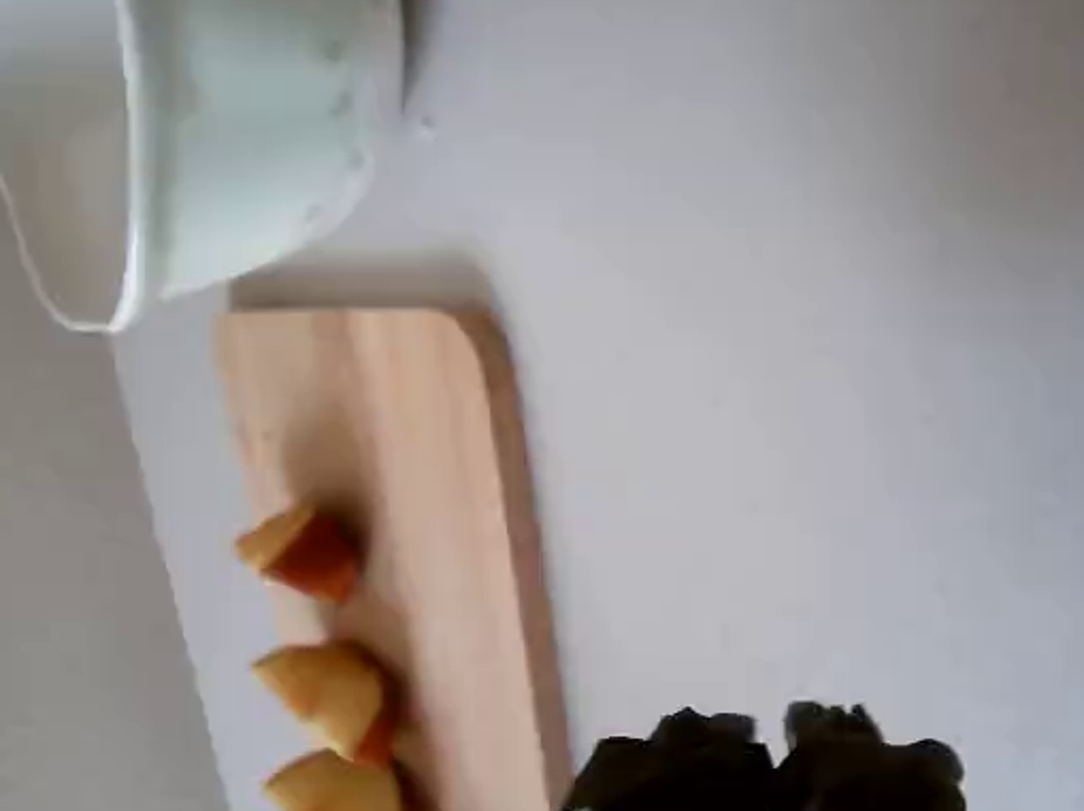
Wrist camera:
Actual length of the slice near column 335, row 688, please.
Answer:
4.3 cm
